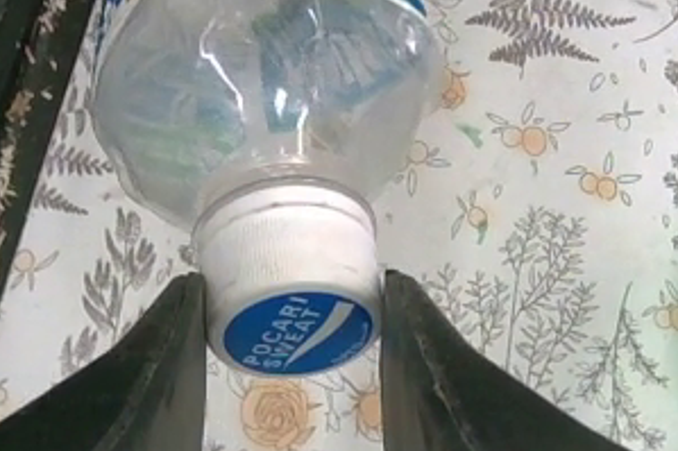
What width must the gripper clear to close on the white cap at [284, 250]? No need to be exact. About 3 centimetres across.
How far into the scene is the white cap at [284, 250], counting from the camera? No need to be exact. That's 14 centimetres.
